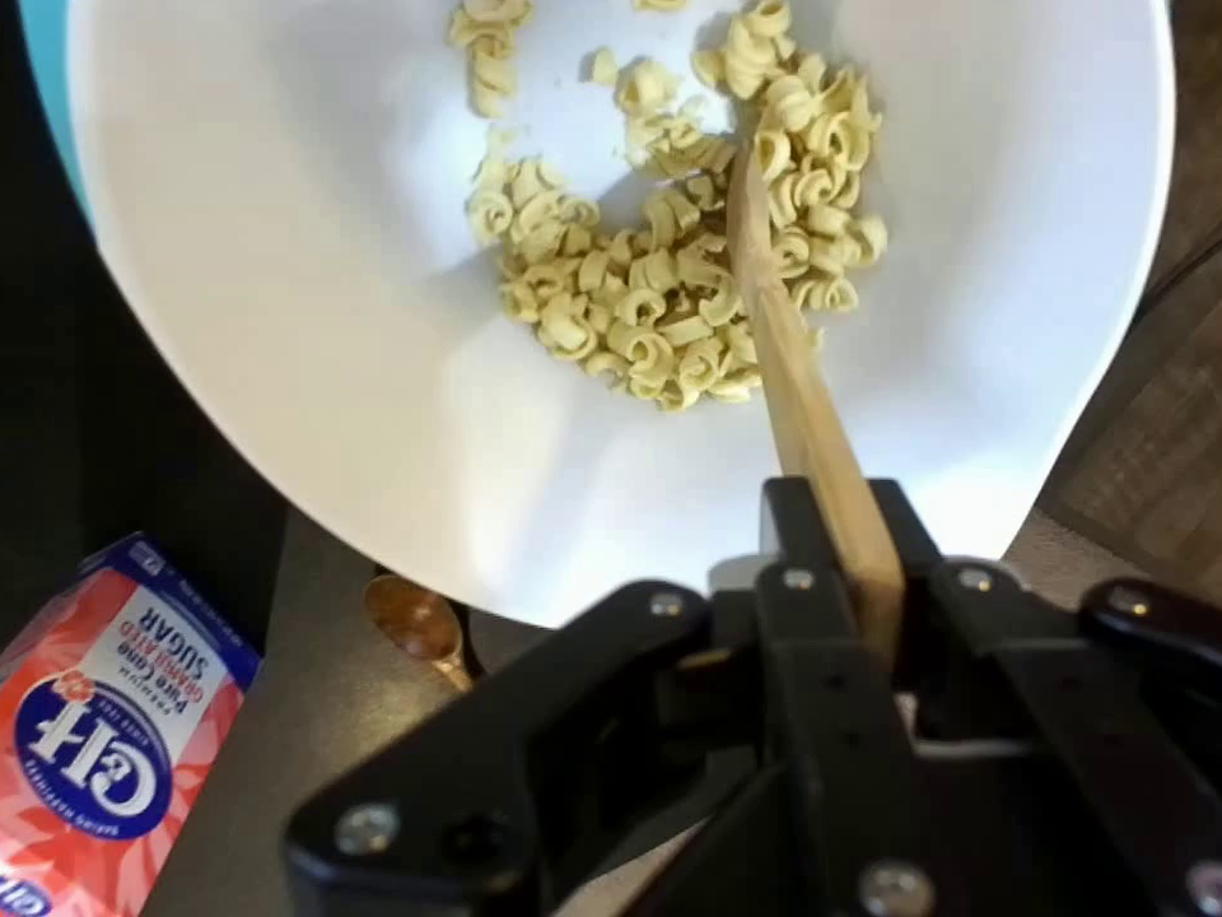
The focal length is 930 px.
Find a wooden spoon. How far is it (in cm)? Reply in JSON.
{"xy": [407, 609], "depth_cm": 47.7}
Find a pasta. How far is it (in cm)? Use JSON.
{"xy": [623, 297], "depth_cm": 29.1}
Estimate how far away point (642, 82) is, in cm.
27.6
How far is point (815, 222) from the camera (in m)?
0.281
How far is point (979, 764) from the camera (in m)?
0.093
